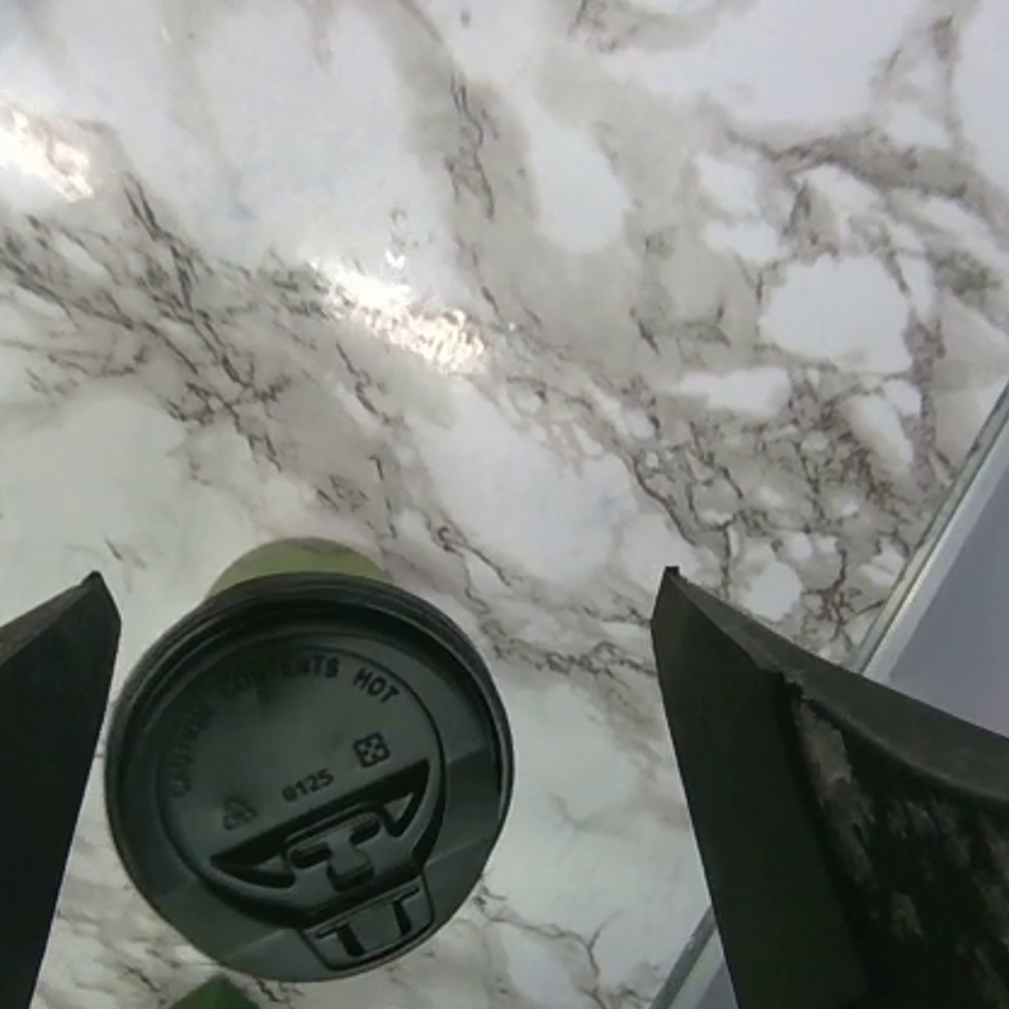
Looking at the separate black lid at (x=308, y=746), how wide is it? Round it. -> Probably around 8 cm.
How much distance separates the camera from the separate black lid at (x=308, y=746)? Round it. -> It's about 20 cm away.
